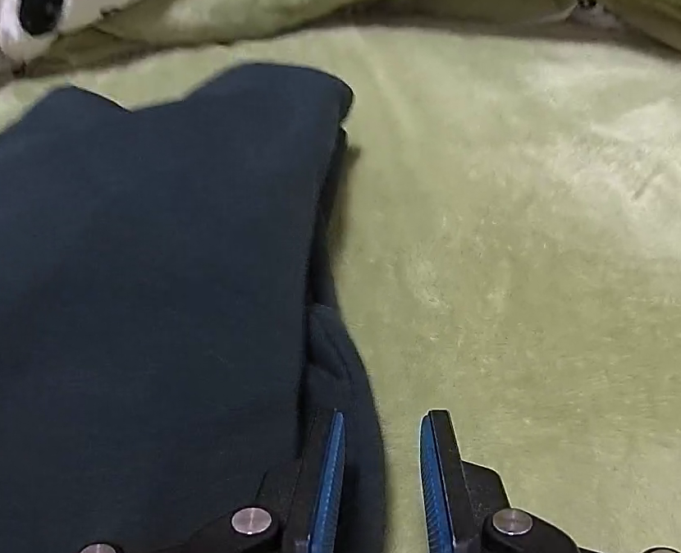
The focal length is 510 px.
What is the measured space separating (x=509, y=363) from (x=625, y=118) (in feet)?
0.790

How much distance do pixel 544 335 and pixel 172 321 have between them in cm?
14.6

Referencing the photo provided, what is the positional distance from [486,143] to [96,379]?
256mm

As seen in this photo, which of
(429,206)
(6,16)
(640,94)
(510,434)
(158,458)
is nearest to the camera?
(158,458)

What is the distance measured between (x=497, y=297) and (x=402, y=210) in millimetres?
73

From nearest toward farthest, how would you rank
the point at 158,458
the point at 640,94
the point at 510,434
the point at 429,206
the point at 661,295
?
the point at 158,458 < the point at 510,434 < the point at 661,295 < the point at 429,206 < the point at 640,94

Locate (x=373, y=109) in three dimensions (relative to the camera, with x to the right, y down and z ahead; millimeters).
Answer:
(21, -115, 334)

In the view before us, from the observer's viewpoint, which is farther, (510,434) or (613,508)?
(510,434)

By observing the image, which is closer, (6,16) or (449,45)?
(449,45)

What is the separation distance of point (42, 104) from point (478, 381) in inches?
13.50

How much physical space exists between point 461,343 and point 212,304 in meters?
0.101

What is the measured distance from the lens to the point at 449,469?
9.5 centimetres

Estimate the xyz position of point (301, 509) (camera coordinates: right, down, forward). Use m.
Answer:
(-0.007, 0.040, 0.081)

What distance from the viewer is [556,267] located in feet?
0.734

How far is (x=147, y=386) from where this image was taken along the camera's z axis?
0.144 meters

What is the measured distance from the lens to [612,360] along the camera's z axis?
0.185m

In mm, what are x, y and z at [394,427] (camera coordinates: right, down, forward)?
(19, 55, 179)

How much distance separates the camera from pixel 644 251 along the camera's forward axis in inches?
8.83

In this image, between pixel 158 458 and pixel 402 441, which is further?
pixel 402 441

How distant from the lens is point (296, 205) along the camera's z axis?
0.667ft

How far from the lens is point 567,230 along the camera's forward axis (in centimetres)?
24.1

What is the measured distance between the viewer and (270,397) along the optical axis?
0.145 m

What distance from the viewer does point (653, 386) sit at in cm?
17.2
